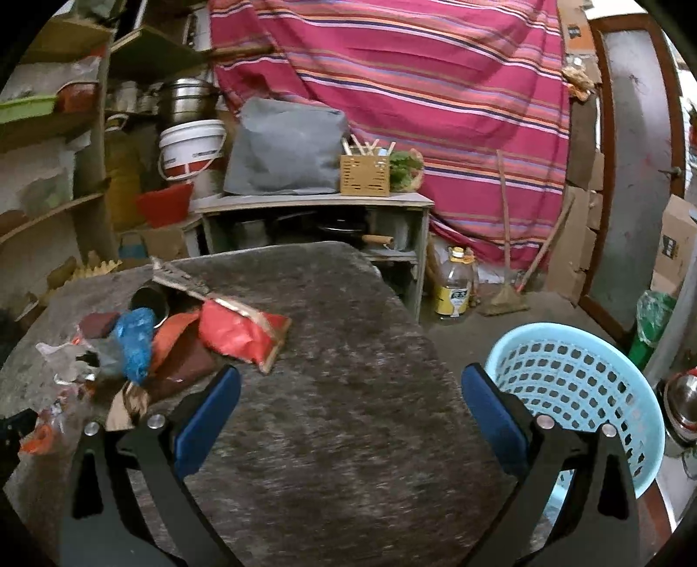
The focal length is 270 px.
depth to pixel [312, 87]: 91.9 cm.
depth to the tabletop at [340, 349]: 26.3 cm.
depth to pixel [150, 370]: 18.0 cm.
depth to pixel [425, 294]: 124.8 cm.
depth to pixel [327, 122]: 75.0 cm.
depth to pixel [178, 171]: 83.6 cm.
